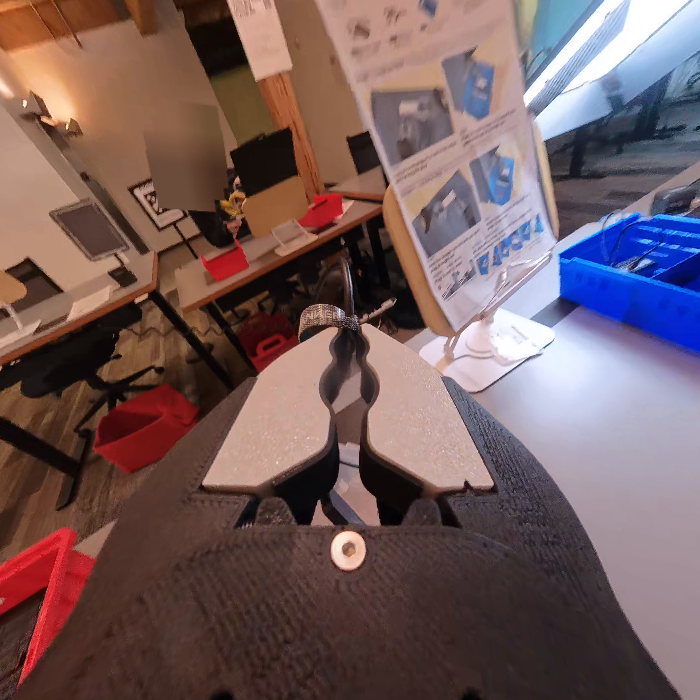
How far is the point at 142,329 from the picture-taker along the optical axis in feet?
10.938

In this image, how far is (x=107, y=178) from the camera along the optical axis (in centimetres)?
465.1

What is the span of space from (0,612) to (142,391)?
1971 mm

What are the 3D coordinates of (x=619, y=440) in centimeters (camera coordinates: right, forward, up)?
(37.3, 40.6, -12.5)

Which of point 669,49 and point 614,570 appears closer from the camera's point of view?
point 614,570

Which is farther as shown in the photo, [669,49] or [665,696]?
[669,49]

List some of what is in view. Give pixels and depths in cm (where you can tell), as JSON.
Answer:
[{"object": "black usb cable", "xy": [349, 288]}, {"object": "grey strap", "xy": [322, 317], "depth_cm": 13.0}, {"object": "grey table", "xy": [590, 416], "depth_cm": 44.1}]

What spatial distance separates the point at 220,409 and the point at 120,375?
3.266 metres

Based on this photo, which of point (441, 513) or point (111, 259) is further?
point (111, 259)

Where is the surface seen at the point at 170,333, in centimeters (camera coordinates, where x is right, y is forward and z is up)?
(-185.0, 302.0, 17.4)

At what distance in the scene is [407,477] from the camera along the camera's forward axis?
0.066 metres

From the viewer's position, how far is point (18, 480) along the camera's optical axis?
196.2cm

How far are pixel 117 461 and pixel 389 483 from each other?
6.807ft

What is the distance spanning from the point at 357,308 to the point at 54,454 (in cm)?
205.4

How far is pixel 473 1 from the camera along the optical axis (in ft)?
1.196

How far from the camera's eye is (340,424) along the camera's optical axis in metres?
0.570

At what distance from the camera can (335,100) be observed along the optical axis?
4.233 m

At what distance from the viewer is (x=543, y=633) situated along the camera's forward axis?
4.1cm
